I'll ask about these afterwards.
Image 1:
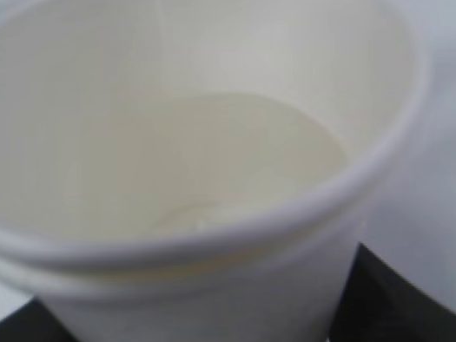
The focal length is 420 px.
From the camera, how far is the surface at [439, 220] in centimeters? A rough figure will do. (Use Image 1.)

18 cm

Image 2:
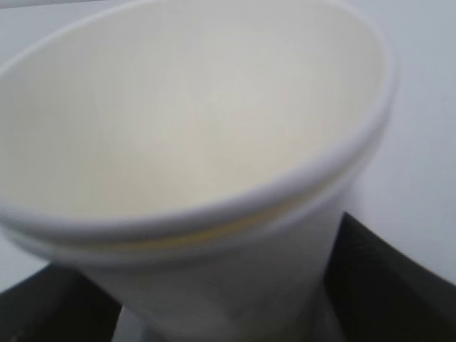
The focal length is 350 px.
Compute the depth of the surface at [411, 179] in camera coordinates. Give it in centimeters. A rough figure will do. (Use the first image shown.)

19 cm

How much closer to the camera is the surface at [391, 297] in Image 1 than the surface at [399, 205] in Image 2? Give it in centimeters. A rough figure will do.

6 cm

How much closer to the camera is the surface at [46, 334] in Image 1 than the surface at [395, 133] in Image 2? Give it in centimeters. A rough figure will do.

9 cm

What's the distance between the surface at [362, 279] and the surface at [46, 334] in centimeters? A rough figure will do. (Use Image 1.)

6 cm

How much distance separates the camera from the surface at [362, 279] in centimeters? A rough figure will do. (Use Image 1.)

9 cm

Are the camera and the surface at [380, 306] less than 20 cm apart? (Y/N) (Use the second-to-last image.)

Y

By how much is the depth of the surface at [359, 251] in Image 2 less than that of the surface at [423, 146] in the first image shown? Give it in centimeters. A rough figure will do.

12 cm

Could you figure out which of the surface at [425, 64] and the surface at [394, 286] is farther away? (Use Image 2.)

the surface at [425, 64]

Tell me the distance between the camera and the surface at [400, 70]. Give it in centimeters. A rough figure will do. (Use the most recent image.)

20 cm

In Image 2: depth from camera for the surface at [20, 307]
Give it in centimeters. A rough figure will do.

7 cm

